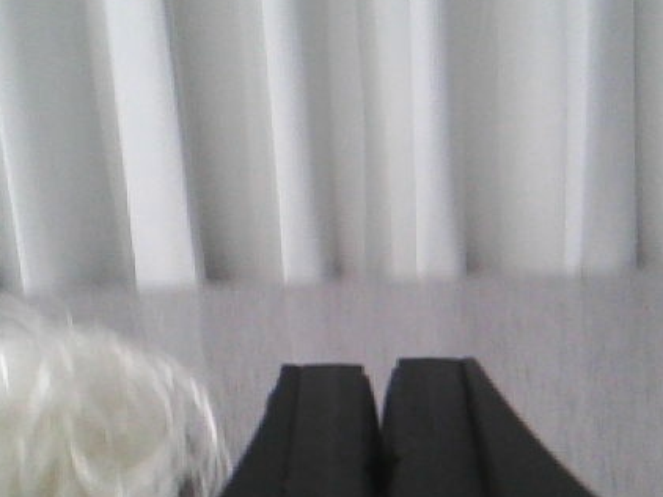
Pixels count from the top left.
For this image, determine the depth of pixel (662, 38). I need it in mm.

684 mm

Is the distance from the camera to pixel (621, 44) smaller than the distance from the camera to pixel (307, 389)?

No

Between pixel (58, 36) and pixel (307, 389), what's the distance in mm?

724 mm

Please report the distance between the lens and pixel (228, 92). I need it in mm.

747 mm

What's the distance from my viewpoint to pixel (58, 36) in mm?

742 mm

